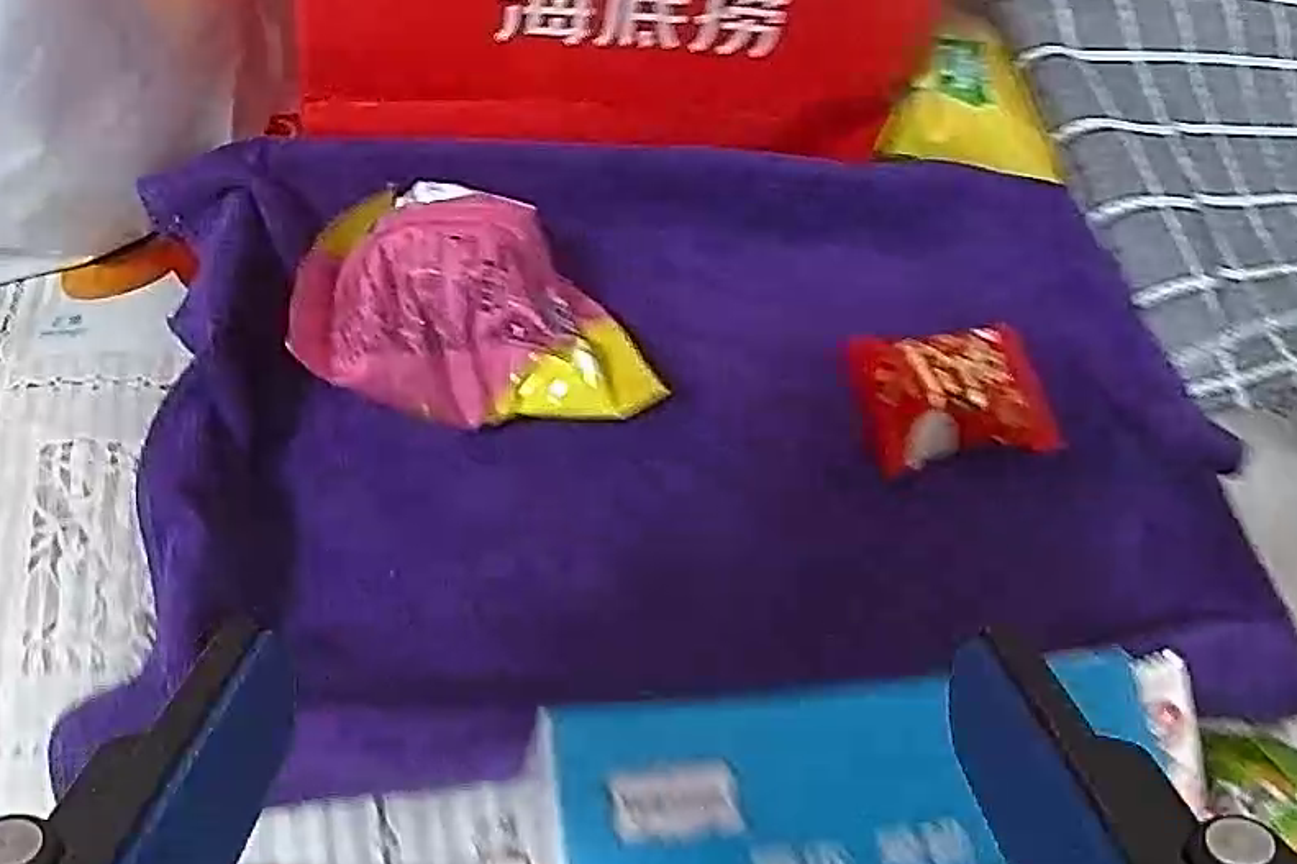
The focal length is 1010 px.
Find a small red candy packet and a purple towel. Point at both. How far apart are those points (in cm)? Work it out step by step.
Small red candy packet: at (953, 394), depth: about 32.2 cm
Purple towel: at (707, 513), depth: about 30.3 cm
Gap across the image: about 9.1 cm
Depth gap = 32.2 - 30.3 = 1.9 cm
Total distance = sqrt(gap across the image^2 + depth gap^2) = sqrt(9.1^2 + 1.9^2) = 9.3 cm
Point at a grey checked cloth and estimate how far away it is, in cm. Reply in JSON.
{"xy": [1248, 153], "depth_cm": 42.5}
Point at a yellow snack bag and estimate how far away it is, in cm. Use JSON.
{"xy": [969, 104], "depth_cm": 39.7}
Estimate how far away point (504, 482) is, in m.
0.30
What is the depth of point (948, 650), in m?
0.29
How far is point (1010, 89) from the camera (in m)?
0.40
